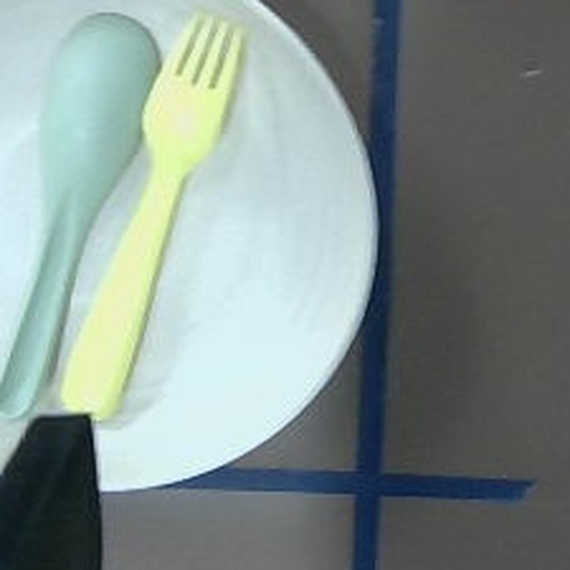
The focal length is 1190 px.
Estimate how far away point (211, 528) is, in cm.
46.3
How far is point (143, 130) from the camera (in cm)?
41.5
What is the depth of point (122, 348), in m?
0.425
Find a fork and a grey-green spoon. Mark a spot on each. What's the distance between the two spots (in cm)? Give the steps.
Fork: at (183, 115), depth ≈ 40.2 cm
Grey-green spoon: at (105, 64), depth ≈ 40.1 cm
Gap in the image plane ≈ 3.2 cm
Depth gap = 40.2 − 40.1 = 0.1 cm
Distance = √(gap in the image plane² + depth gap²) = √(3.2² + 0.1²) = 3.2 cm
